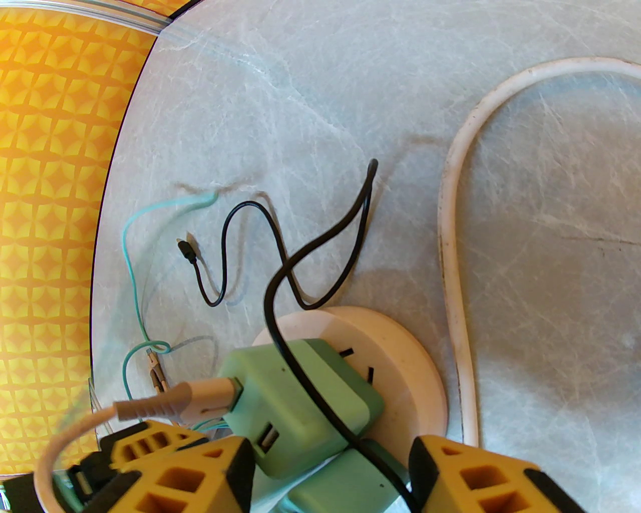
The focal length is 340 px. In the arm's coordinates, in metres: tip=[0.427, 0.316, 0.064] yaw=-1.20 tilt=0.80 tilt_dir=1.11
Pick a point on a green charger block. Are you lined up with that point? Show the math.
Green charger block: pixel (292, 439)
Spot straight below the gripper: (337, 439)
Error right in the image ≈ -0.009 m
Error up in the image ≈ 0.001 m
Image right, in the arm's axes = (cos(yaw), sin(yaw)) = (cos(-1.20), sin(-1.20)) = (0.362, -0.932)
Image up, in the arm's axes = (-sin(yaw), cos(yaw)) = (0.932, 0.362)
Move = error right × image right + error up × image up = -0.009 × (0.362, -0.932) + 0.001 × (0.932, 0.362) = (-0.002, 0.009) m
New position = tip + move = (0.427, 0.316) + (-0.002, 0.009) = (0.425, 0.325) m
Distance to move = √((-0.002)² + 0.009²) = 0.009 m
Lined up (within 0.02 m)? 0.009 < 0.02, so yes
